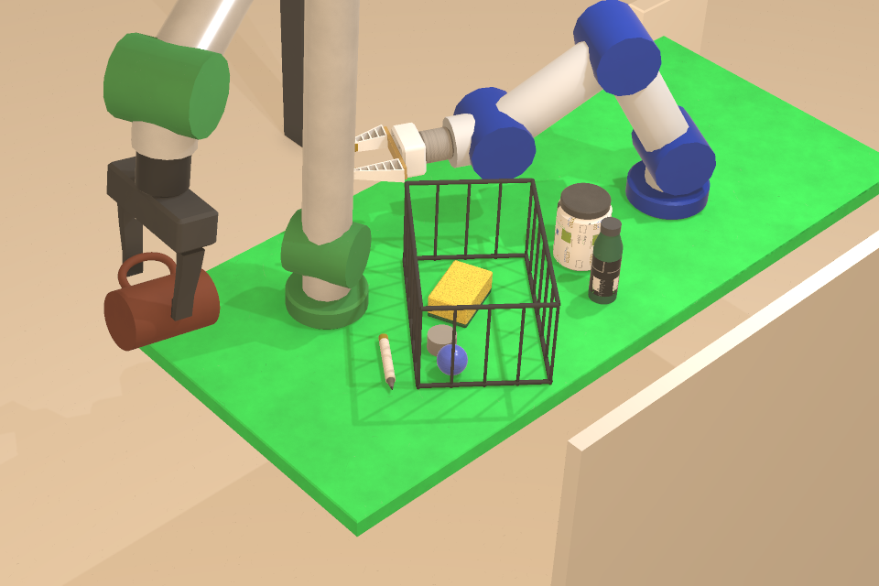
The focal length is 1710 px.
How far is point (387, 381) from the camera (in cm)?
239.4
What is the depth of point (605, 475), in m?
1.805
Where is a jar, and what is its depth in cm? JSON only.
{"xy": [580, 224], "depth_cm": 254.5}
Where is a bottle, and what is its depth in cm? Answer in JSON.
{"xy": [606, 262], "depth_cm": 249.9}
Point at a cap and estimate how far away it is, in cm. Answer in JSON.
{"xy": [439, 338], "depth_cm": 244.2}
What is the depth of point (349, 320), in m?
2.485
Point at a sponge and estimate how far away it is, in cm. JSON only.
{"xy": [461, 291], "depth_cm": 250.3}
